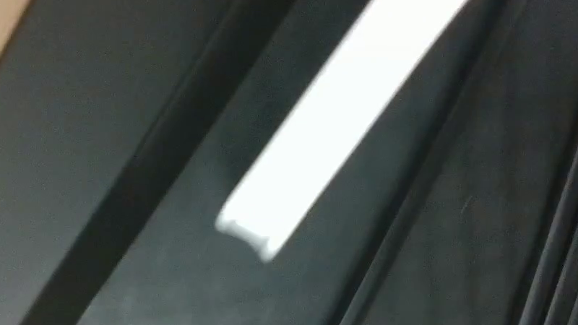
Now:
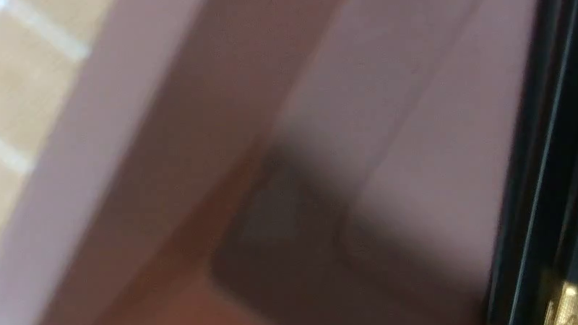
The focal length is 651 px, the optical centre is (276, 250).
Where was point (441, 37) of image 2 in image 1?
out of view
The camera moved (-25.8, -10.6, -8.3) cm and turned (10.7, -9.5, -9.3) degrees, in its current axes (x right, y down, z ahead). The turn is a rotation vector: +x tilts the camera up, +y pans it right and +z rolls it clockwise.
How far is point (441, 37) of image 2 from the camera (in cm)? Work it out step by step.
Match in image 1: out of view, so can't triangulate
Estimated depth ≈ 19.8 cm
